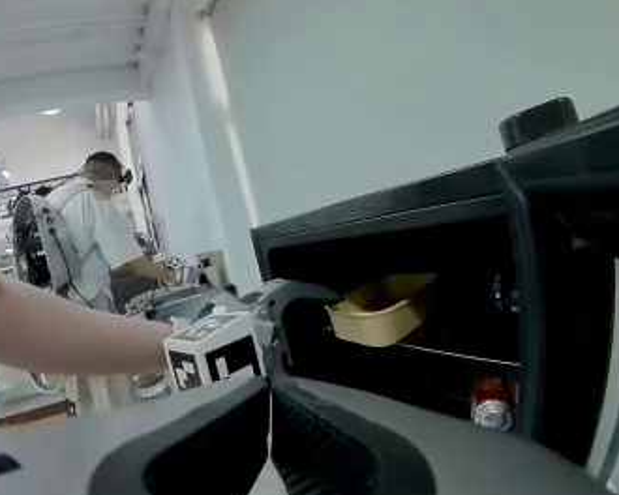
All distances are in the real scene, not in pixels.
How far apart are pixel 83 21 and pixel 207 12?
108.5cm

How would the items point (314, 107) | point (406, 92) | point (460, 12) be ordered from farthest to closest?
point (314, 107) → point (406, 92) → point (460, 12)

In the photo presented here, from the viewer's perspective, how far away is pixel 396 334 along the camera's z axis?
0.332 metres

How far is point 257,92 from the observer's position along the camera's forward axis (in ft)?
4.651

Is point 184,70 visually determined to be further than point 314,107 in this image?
Yes

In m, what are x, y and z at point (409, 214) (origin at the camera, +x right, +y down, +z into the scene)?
(0.077, -0.025, 0.212)

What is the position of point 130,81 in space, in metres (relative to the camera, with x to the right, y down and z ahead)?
(-1.801, -1.725, 2.299)

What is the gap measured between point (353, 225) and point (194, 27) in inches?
86.63

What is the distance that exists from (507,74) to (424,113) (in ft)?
0.869

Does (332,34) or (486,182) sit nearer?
(486,182)

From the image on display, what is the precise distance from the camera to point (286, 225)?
13.84 inches

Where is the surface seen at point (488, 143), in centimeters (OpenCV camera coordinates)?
(49.0, -27.7, 68.7)

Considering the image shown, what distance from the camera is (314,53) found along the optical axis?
1049 mm

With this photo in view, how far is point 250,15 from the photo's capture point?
127.4 cm

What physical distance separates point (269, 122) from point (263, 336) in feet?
4.585

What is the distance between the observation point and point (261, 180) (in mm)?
1615

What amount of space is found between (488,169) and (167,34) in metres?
2.574

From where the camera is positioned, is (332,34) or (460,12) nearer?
(460,12)

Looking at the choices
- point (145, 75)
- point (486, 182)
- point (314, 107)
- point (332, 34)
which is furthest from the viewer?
point (145, 75)

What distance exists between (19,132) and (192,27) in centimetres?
424.2

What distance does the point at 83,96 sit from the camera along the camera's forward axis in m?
2.034

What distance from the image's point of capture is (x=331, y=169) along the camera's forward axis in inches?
46.39

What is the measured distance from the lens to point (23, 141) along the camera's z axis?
3.134m
